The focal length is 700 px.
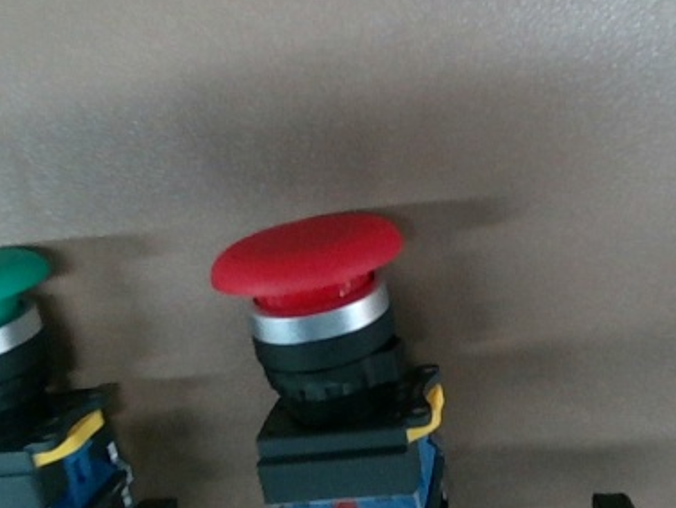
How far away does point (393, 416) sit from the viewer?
0.147 meters

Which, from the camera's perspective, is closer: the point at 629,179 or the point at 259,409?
the point at 629,179

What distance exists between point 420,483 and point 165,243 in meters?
0.081

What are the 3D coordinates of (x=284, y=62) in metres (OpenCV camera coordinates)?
(-0.011, -0.041, 0.154)

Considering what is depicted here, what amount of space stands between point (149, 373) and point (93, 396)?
0.047 feet

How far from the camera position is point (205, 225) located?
0.551 ft

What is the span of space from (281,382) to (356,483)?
26 millimetres

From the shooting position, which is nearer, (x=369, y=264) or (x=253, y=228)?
(x=369, y=264)

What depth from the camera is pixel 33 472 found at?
163mm

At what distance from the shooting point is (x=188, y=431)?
18.4cm

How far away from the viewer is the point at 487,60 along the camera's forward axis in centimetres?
14.4

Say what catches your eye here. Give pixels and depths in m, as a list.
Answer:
- red button (326,396): 0.146 m

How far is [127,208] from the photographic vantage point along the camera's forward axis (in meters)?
0.171

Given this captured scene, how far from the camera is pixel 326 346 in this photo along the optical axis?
0.143 metres

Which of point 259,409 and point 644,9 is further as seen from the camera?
point 259,409

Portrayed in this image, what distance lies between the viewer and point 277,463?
0.491 feet

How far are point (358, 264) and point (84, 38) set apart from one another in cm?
8.2

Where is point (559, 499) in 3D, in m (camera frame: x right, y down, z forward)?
(0.054, 0.060, 0.166)
